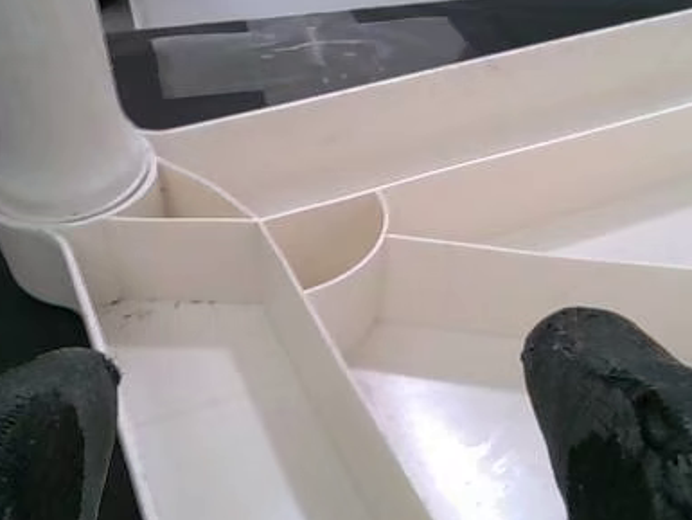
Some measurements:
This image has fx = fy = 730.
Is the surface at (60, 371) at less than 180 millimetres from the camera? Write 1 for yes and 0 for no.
1

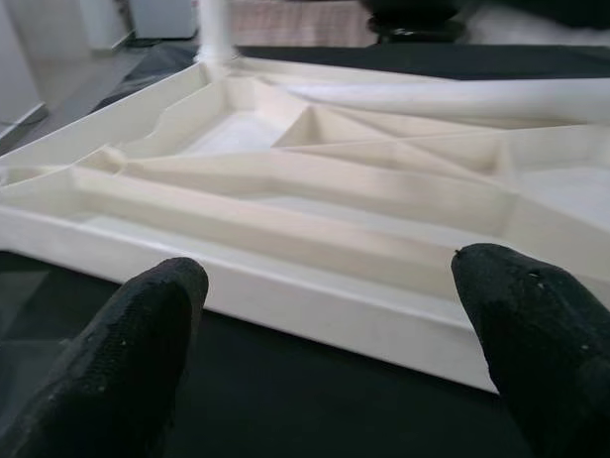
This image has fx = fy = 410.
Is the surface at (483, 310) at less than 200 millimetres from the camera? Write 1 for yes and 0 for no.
1

